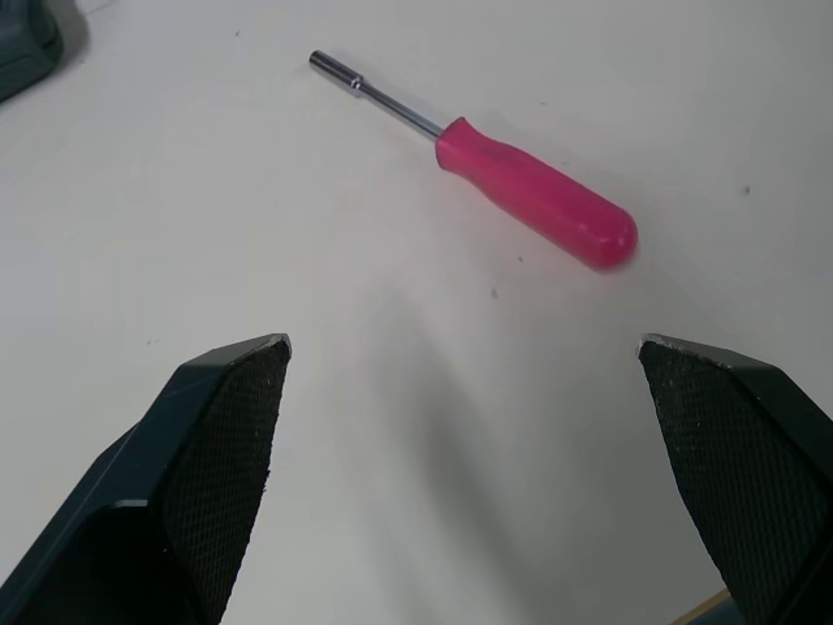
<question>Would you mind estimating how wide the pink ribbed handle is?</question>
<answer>Roughly 0.021 m.</answer>
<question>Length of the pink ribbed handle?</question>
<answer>Roughly 0.083 m.</answer>
